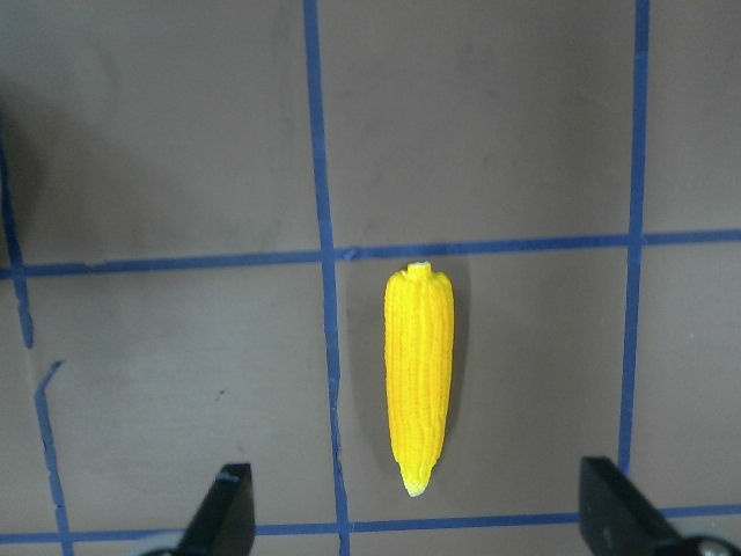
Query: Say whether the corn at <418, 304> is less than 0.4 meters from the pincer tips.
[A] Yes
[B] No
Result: [A] Yes
